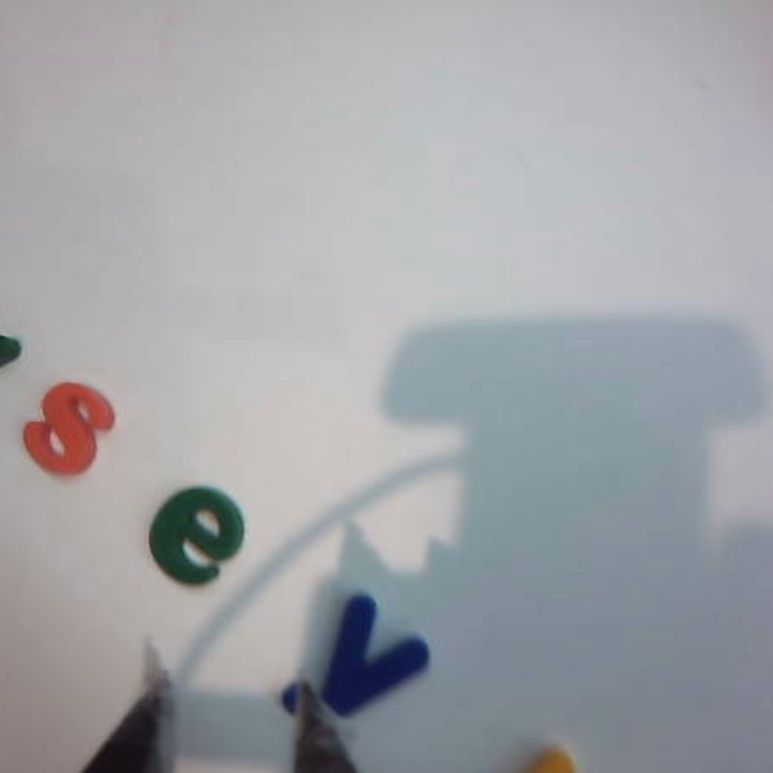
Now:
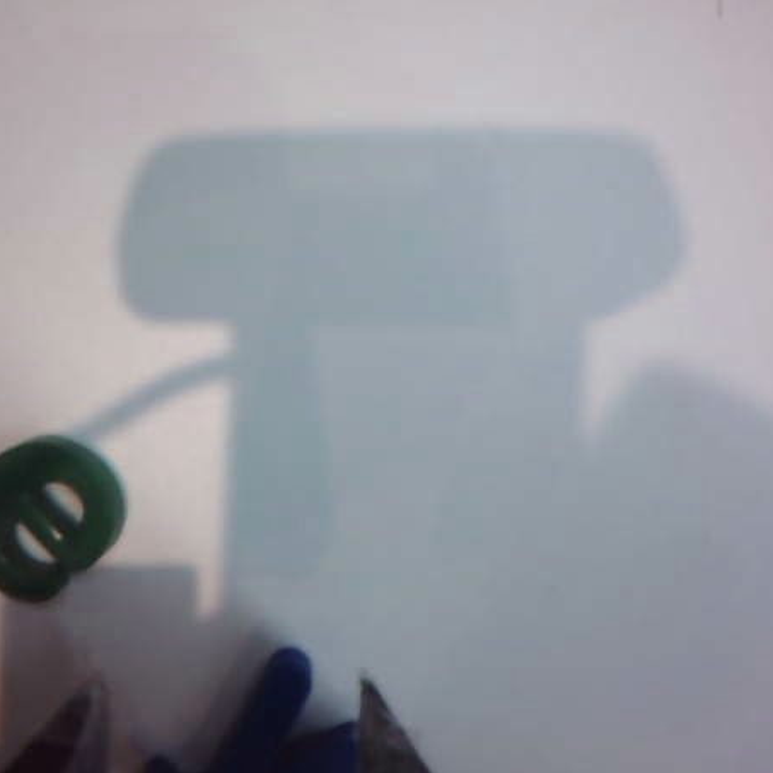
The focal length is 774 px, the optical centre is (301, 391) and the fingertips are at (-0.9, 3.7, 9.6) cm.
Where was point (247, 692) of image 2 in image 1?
[339, 628]
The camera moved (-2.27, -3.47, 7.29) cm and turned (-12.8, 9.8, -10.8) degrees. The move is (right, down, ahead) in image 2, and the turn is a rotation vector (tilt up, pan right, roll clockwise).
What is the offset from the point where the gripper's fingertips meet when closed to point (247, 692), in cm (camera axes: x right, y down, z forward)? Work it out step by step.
In image 1: (339, 628)
Lens distortion: small
With the camera's turn undone = (339, 628) rotated by (12.8, -9.8, 10.8) degrees = (180, 441)
Disparity in y = 441 - 692 = -251 px
Pixels from centre = 441 - 391 = 50 px
Depth = (focal length · move down - pixels from centre · move ahead) / disparity = (774 · (-3.47) - 50 · 7.29) / (-251) = (-2685.78 - 364.5) / (-251) = -3050.28 / (-251) = 12.2 cm
Right of the camera = (x - centre x) · depth / focal length = (247 - 301) · 12.2 / 774 = -0.9 cm
Down from the camera = (y - centre y) · depth / focal length = (692 - 391) · 12.2 / 774 = 4.7 cm
Offset = (right, down, depth) - fingertips = (-0.9, 4.7, 12.2) - (-0.9, 3.7, 9.6) = (0.0, 1.0, 2.6) cm
Would closing now pinch that exact spot? no
